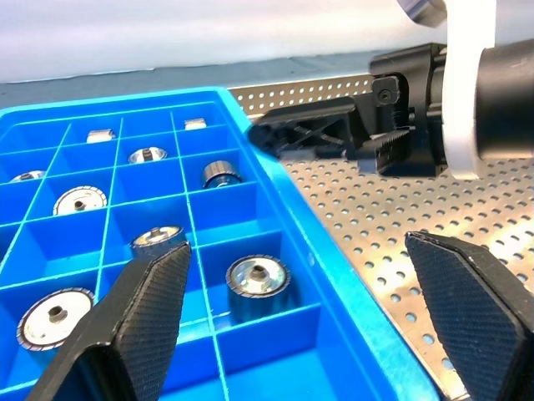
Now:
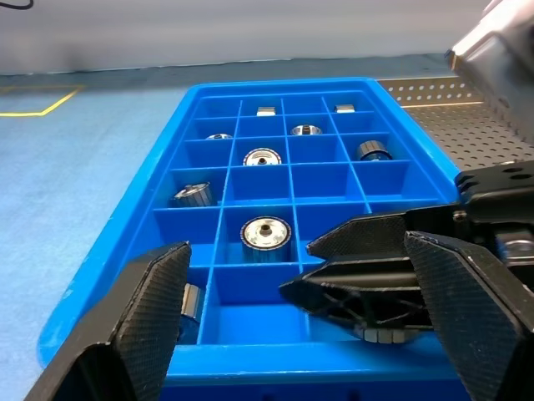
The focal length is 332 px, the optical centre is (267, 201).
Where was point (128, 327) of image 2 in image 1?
on the gripper
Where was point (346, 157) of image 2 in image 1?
[184, 186]
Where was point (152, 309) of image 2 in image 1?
on the gripper
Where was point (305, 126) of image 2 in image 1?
[146, 150]
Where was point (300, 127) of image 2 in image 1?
[140, 152]
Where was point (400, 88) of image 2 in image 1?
[261, 95]
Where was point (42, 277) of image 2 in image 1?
out of view
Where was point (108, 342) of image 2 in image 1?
on the gripper
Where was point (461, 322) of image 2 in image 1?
on the gripper
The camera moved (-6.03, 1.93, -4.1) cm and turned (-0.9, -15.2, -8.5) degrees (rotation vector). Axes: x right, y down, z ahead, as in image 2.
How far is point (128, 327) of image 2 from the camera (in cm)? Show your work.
Match in image 1: it moves with the camera, so can't triangulate
Depth ≈ 6.3 cm
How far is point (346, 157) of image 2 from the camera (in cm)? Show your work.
Match in image 1: (184, 186)
Lens distortion: small
Corrected for the turn = (184, 186) rotated by (0.9, 15.2, 8.5) degrees = (277, 176)
Shift in x = 277 − 346 = -69 px
Pixels from centre = 277 − 267 = 10 px
Depth = (focal length × move right − pixels from centre × move ahead) / shift = (332 × (-6.03) − 10 × (-4.1)) / (-69) = (-2001.96 − (-41)) / (-69) = -1960.96 / (-69) = 28.4 cm
